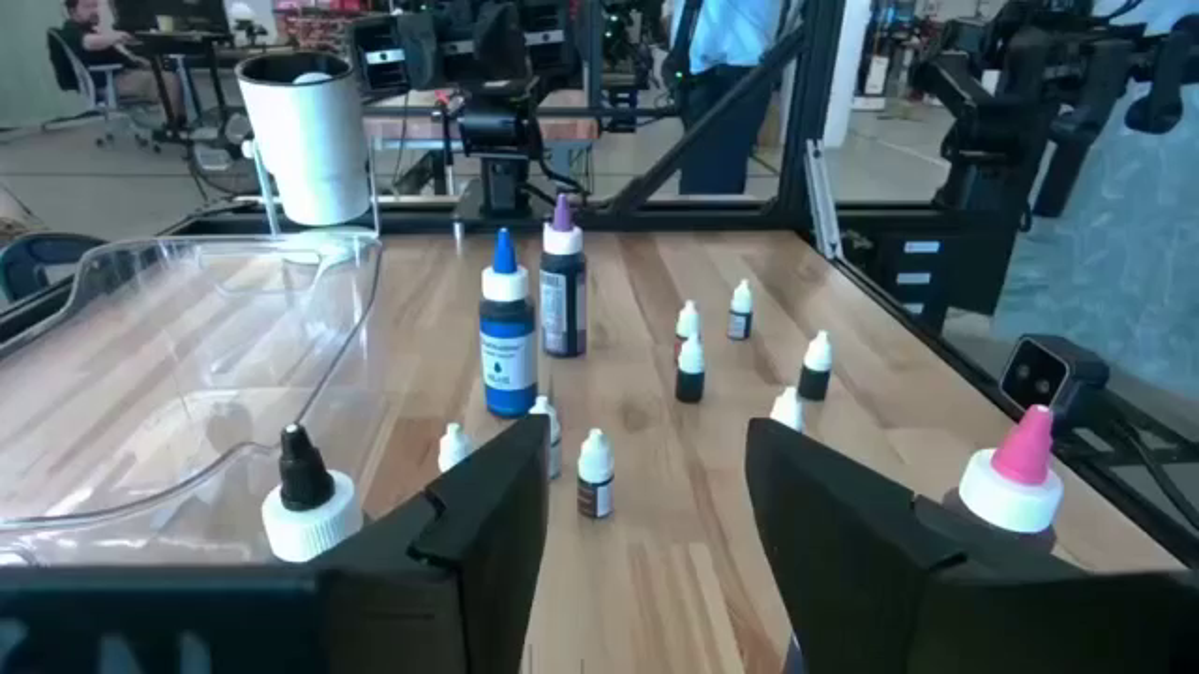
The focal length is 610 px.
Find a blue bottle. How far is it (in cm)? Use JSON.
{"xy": [506, 307], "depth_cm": 36.1}
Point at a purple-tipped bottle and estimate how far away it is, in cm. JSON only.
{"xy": [564, 263], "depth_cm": 43.5}
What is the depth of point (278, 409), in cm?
39.9
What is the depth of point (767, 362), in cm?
45.8
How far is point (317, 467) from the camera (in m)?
0.19
